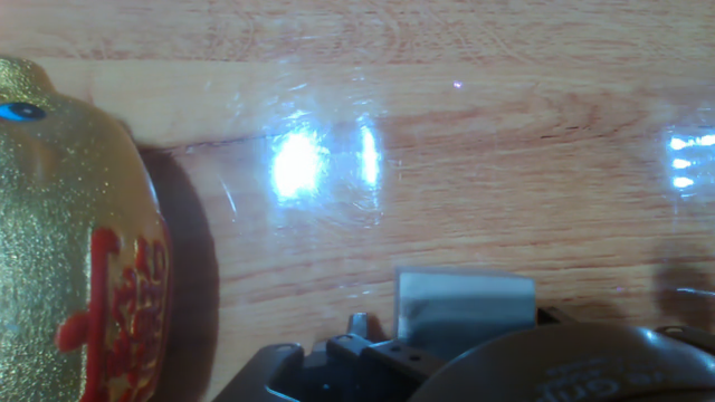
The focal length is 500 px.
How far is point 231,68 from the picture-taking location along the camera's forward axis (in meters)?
0.245

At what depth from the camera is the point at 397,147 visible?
241mm

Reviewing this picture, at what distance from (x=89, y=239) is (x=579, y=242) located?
0.202 meters

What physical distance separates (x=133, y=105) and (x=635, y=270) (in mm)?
251

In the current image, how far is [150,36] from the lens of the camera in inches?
9.73

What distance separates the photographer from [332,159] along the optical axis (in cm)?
24.2

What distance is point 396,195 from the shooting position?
0.240 m

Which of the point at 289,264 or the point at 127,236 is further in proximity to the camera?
the point at 289,264

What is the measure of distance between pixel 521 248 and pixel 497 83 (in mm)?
79

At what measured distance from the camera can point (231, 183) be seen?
243mm

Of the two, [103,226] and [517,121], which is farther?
[517,121]

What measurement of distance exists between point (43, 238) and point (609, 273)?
22.7 centimetres

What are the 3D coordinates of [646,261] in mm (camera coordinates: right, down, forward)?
(131, 27, 236)

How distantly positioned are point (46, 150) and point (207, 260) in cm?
10.0

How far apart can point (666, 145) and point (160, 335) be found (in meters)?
0.236

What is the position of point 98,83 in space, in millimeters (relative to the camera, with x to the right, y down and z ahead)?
(-129, -58, 247)

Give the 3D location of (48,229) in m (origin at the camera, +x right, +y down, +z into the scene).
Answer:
(-0.092, 0.008, 0.148)

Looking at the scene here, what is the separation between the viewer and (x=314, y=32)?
0.245 meters

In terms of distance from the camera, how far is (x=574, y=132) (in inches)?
9.40

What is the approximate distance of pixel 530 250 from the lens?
238 millimetres

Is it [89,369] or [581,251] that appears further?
[581,251]
